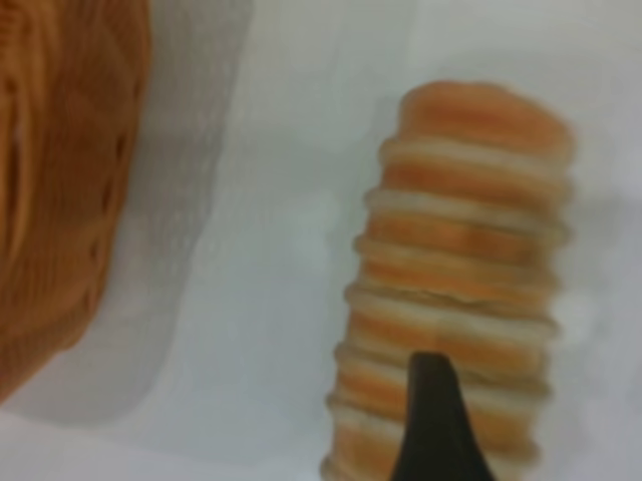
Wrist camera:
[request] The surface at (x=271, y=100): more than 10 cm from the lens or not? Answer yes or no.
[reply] Yes.
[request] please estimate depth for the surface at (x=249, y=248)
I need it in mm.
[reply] Somewhere near 221 mm.
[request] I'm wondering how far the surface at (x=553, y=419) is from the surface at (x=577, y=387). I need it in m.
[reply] About 0.013 m.
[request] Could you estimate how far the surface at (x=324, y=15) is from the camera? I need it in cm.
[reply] About 22.3 cm.
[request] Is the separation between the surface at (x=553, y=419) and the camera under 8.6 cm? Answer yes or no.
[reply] No.
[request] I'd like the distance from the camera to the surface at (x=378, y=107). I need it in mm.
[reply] About 216 mm.
